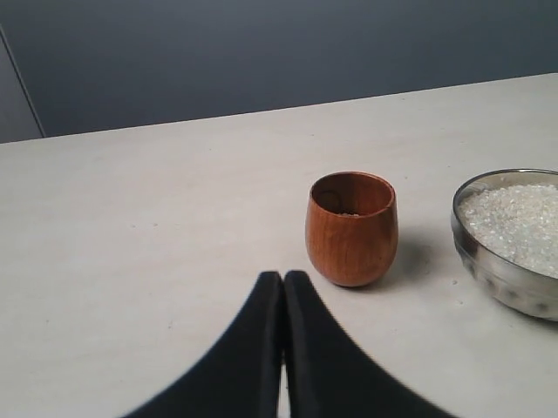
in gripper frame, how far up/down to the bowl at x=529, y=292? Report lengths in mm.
down by 90 mm

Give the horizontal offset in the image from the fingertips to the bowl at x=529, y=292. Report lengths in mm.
right by 163 mm

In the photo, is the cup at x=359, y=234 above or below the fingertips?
above

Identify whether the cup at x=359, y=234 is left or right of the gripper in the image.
right

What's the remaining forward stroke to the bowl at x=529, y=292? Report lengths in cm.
roughly 14.1 cm

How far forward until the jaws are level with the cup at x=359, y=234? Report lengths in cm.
roughly 18.4 cm

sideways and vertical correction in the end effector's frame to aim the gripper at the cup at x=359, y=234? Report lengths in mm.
right by 58 mm, down by 70 mm

